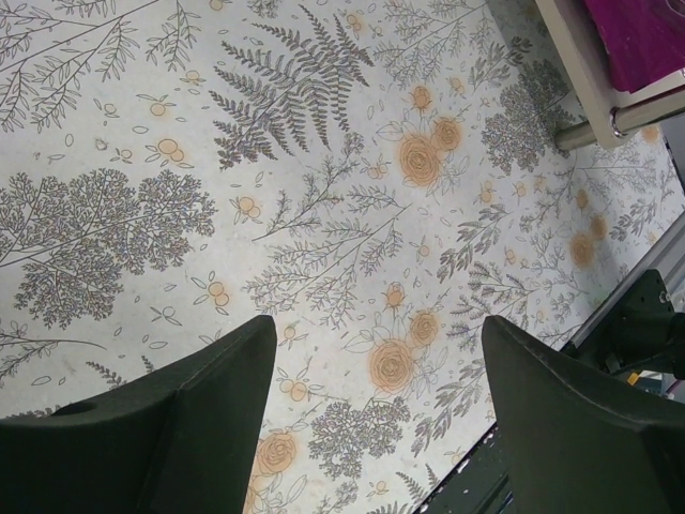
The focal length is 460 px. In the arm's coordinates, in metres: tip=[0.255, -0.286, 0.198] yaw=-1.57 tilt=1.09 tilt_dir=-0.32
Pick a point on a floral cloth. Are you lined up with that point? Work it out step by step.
Floral cloth: at (219, 161)
Going straight down, the gripper lands at: (240, 318)
Gap right in the image ≈ -0.019 m
Gap up in the image ≈ 0.105 m
Image right, in the arm's axes = (cos(yaw), sin(yaw)) = (cos(-1.57), sin(-1.57)) = (0.001, -1.000)
Image up, in the arm's axes = (-sin(yaw), cos(yaw)) = (1.000, 0.001)
Move = gap right * image right + gap up * image up = -0.019 * (0.001, -1.000) + 0.105 * (1.000, 0.001) = (0.105, 0.019) m
New position = tip + move = (0.255, -0.286) + (0.105, 0.019) = (0.360, -0.267) m
Distance to move = sqrt(0.105^2 + 0.019^2) = 0.107 m
Lined up (within 0.02 m)? 0.107 >= 0.02, so no
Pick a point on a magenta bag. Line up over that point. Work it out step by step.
Magenta bag: at (654, 31)
Going straight down, the gripper lands at: (240, 318)
Gap right in the image ≈ 0.287 m
Gap up in the image ≈ 0.232 m
Image right, in the arm's axes = (cos(yaw), sin(yaw)) = (cos(-1.57), sin(-1.57)) = (0.001, -1.000)
Image up, in the arm's axes = (-sin(yaw), cos(yaw)) = (1.000, 0.001)
Move = gap right * image right + gap up * image up = 0.287 * (0.001, -1.000) + 0.232 * (1.000, 0.001) = (0.232, -0.287) m
New position = tip + move = (0.255, -0.286) + (0.232, -0.287) = (0.487, -0.573) m
Distance to move = sqrt(0.232^2 + (-0.287)^2) = 0.369 m
Lined up to begin with (within 0.02 m)? 0.369 >= 0.02, so no
